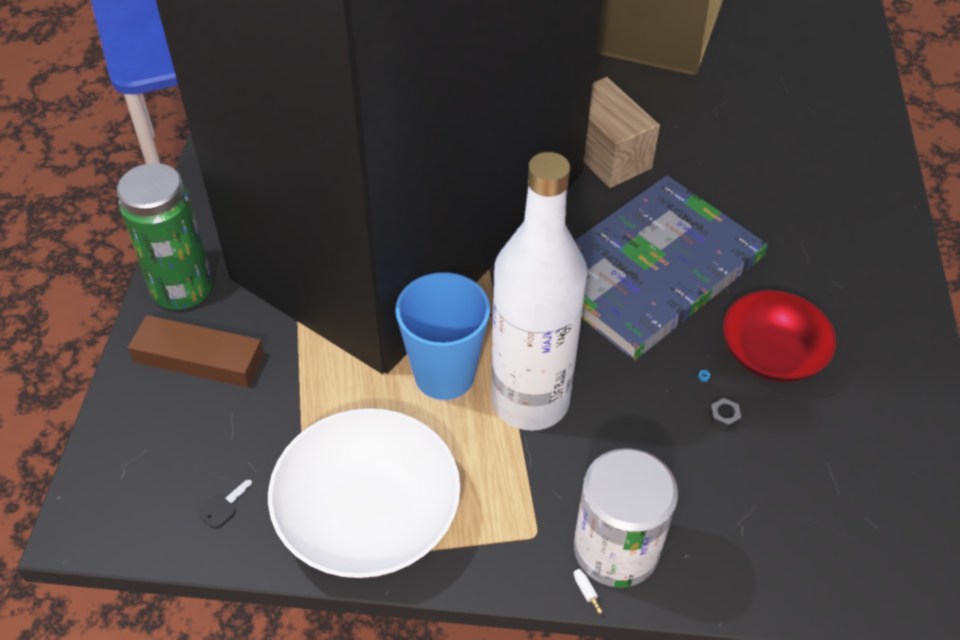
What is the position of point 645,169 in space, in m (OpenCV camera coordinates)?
(0.189, -0.172, 1.220)

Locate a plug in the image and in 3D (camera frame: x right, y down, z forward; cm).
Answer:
(587,588), at (9.0, 22.5, 89.6)

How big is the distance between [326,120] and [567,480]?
390 mm

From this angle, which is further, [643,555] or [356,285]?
[356,285]

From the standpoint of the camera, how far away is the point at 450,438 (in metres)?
1.00

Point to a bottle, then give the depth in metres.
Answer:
(537, 305), 0.859 metres

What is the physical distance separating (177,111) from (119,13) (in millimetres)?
521

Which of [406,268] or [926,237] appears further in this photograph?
[926,237]

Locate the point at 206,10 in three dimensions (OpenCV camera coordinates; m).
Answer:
(-0.208, -0.236, 0.815)

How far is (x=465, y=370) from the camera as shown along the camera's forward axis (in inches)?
38.85

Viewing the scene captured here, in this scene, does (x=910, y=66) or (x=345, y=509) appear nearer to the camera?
(x=345, y=509)

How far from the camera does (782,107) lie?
51.02 inches

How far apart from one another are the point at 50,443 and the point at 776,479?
5.034ft

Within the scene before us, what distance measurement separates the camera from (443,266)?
1029 millimetres

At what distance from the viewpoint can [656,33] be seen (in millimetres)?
1275

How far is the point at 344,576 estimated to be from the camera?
87.1 centimetres

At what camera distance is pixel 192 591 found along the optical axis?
91.5 centimetres

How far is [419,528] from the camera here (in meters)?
0.93

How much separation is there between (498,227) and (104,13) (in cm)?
139.4
